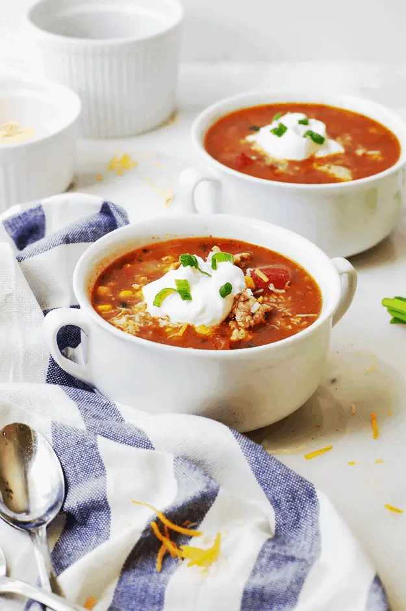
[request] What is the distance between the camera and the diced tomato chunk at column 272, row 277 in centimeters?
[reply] 64.4
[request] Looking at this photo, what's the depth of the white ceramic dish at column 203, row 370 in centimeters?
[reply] 58.4
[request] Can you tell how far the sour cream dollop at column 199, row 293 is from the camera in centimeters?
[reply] 61.2
